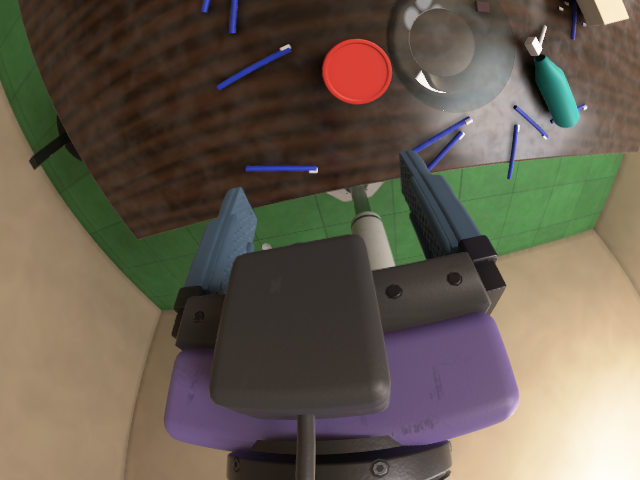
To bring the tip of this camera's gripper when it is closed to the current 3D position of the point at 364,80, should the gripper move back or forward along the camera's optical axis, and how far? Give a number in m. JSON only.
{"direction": "forward", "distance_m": 0.158}

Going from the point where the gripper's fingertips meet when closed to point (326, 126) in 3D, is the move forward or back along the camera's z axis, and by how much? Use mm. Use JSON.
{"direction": "forward", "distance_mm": 261}

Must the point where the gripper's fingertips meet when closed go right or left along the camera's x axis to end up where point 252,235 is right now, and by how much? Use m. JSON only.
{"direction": "left", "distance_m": 0.043}

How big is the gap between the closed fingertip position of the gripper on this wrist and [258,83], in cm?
31.3

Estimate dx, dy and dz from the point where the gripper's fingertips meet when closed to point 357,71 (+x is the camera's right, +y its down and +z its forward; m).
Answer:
(0.049, -0.197, 0.149)

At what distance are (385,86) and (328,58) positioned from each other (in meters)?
0.088

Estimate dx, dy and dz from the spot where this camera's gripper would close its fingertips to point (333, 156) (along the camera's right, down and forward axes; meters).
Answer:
(0.023, -0.118, 0.301)

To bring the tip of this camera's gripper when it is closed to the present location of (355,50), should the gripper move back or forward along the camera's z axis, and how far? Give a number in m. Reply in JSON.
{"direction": "forward", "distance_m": 0.128}

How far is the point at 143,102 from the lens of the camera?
1.154 ft

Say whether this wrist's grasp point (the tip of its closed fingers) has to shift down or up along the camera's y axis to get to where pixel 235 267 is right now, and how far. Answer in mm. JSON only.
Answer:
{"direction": "down", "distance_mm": 38}

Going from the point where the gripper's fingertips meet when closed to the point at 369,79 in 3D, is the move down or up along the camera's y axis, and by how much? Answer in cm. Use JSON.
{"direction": "up", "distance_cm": 19.0}

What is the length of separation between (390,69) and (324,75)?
0.092 metres

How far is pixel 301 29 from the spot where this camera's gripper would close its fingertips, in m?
0.317

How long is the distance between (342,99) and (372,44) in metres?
0.091

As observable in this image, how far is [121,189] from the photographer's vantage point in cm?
47.2

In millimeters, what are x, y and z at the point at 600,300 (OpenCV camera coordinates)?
(2215, 478, 1175)

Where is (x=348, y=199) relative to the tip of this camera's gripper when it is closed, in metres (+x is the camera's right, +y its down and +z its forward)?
(0.148, -0.180, 1.204)

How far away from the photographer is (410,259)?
1771 millimetres

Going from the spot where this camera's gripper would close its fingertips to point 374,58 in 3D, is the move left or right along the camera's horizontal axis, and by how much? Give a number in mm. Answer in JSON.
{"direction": "right", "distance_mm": 72}

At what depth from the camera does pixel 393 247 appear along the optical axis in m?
1.682
